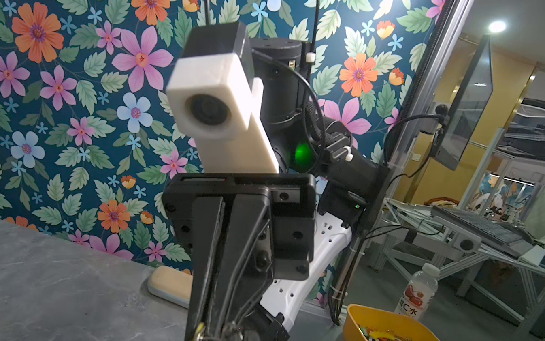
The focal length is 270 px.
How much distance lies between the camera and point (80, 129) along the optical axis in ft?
2.14

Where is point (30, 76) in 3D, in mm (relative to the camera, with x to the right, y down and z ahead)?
(-589, -214, 621)

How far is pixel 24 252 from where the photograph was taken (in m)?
0.54

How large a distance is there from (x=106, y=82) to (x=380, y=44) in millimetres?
652

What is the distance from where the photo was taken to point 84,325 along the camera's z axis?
0.43 m

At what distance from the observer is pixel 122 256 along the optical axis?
2.339 feet

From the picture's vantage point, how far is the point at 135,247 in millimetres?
713

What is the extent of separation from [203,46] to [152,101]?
1.985 ft

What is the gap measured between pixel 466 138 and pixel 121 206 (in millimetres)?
874

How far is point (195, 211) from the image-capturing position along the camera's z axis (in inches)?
6.47

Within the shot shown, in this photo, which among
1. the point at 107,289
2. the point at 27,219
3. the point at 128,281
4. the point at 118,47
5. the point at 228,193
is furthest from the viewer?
the point at 27,219

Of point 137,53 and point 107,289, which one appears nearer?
point 107,289

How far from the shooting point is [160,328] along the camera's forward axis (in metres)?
0.49

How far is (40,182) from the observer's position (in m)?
0.66

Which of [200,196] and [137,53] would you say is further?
[137,53]

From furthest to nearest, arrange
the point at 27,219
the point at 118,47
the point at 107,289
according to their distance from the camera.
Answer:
the point at 27,219, the point at 118,47, the point at 107,289

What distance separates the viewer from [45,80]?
625mm

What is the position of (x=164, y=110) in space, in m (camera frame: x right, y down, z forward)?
(-0.273, -0.137, 0.666)

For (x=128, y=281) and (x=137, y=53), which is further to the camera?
(x=137, y=53)

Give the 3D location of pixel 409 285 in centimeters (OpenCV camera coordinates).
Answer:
(39.0, 31.2, 80.3)

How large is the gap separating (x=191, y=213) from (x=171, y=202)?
1.5 cm

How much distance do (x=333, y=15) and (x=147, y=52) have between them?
43.3 centimetres

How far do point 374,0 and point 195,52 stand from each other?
65.6 centimetres
